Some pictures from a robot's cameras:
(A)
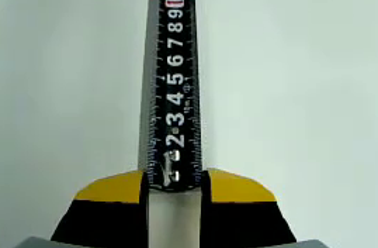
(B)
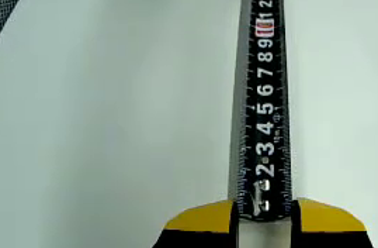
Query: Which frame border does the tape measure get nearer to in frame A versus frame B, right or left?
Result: left
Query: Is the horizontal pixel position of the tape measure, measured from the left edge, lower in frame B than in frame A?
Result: no
